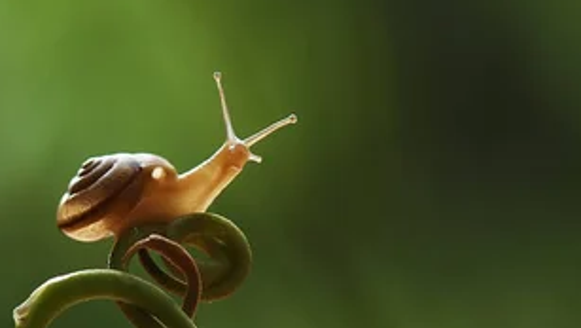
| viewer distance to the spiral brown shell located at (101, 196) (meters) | 0.175 |
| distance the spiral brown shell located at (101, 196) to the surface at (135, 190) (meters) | 0.004 |
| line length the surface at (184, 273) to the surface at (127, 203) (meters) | 0.009 |
